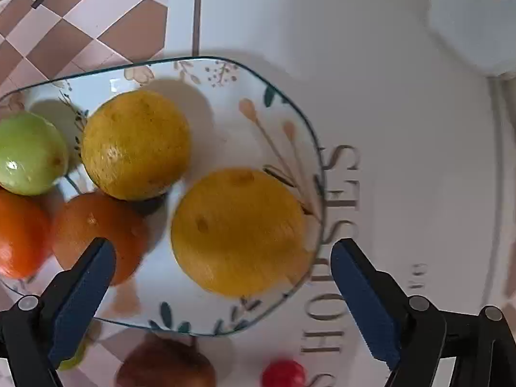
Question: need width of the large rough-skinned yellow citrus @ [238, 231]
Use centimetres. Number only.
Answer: 5.8

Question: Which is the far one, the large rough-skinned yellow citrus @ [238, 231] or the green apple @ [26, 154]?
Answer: green apple

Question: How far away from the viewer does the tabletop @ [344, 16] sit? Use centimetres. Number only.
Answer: 17.1

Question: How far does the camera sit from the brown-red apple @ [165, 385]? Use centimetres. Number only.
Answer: 12.8

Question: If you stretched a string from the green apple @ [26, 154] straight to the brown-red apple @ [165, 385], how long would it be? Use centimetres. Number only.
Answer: 15.4

